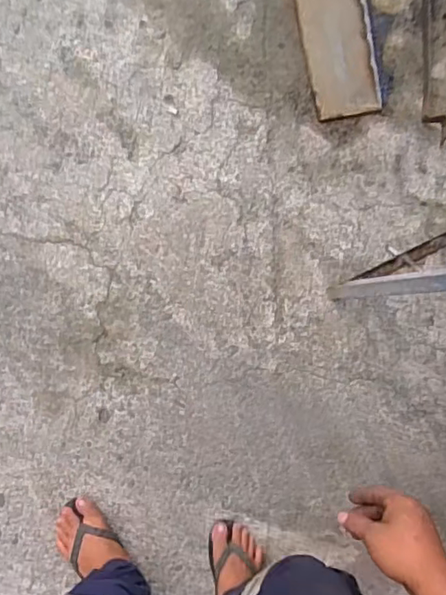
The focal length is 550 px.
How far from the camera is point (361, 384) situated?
1172mm

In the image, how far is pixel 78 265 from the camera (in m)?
1.080

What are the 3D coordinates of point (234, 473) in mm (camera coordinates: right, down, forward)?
(23, 364, 1105)

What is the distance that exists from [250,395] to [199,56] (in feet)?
2.248

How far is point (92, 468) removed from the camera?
1.049 metres

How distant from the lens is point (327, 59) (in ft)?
3.983

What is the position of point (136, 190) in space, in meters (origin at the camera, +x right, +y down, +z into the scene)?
(-0.173, -0.204, 1.116)

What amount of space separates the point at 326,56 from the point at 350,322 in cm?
54.0

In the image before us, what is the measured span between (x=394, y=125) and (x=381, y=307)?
0.381m

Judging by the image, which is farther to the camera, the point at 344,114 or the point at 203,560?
the point at 344,114

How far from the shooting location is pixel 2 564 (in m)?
1.009

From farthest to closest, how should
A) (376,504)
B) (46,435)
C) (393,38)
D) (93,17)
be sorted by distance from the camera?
(393,38) > (93,17) > (46,435) > (376,504)

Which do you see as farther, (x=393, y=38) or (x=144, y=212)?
(x=393, y=38)

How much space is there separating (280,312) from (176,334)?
0.712 feet

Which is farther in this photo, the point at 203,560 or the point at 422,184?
the point at 422,184

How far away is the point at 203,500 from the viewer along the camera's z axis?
3.568 ft

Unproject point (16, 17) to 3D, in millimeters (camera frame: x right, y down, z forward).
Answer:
(-401, -531, 1120)

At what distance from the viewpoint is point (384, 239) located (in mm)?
1213

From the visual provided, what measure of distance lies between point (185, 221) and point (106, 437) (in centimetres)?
45.7

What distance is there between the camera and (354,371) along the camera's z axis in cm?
117.3

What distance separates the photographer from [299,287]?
3.807 feet

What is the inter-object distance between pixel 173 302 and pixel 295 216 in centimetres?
30.8

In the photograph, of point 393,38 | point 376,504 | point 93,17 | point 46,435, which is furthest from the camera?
point 393,38
